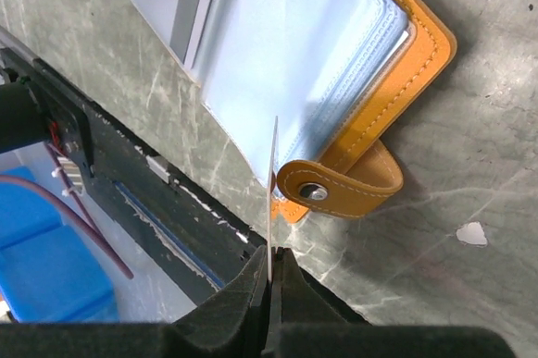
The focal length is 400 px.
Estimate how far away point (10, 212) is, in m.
0.571
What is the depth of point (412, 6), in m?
0.105
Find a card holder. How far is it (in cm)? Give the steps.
Position in the image: (339, 186)
Endpoints: (321, 212), (430, 10)
Span in the image = sqrt((430 - 321)^2 + (212 - 10)^2) = 230 px
Actual span ≈ 6.7 cm
Depth = focal length * actual span / span in the image = 400 * 6.7 / 230 = 11.7 cm
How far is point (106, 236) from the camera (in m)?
0.463
